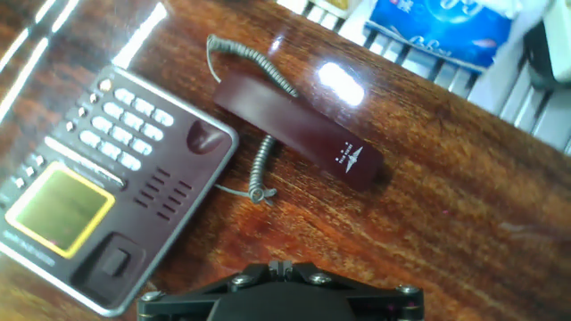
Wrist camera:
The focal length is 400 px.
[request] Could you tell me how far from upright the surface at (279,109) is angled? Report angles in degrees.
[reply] 87
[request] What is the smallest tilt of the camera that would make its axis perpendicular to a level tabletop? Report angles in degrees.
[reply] 8
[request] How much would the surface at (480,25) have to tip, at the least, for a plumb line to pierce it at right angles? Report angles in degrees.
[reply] 16
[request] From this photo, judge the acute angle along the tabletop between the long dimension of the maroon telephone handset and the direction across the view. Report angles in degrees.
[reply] 33
